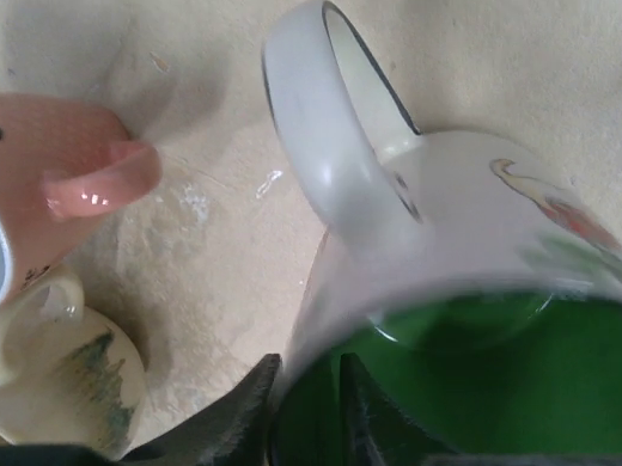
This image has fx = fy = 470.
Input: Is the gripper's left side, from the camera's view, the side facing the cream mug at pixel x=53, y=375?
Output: Yes.
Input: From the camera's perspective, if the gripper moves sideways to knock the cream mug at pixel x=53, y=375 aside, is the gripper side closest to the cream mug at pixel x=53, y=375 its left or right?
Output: Left.
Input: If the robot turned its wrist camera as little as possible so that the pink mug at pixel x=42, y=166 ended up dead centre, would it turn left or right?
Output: Left.
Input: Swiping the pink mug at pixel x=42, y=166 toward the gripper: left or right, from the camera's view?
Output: Right.
